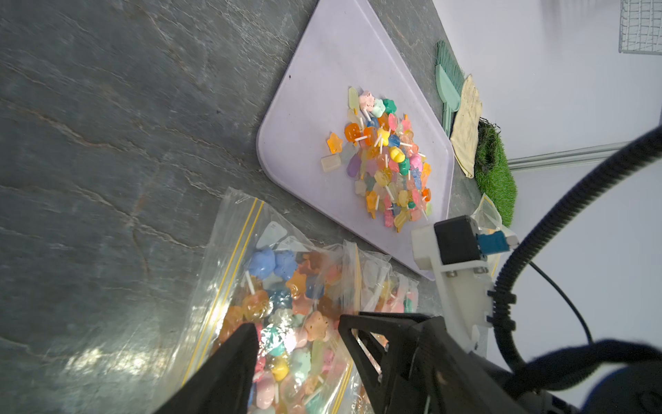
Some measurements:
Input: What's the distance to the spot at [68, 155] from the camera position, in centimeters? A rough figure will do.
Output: It's roughly 13 cm from the lens.
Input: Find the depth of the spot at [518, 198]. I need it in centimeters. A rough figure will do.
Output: 79 cm from the camera.
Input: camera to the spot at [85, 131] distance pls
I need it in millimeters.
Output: Somewhere near 131 mm.
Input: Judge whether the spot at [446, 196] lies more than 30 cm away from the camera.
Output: Yes.
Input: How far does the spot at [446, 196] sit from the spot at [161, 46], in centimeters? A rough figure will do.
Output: 47 cm or so.
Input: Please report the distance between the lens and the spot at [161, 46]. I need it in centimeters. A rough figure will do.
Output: Approximately 16 cm.
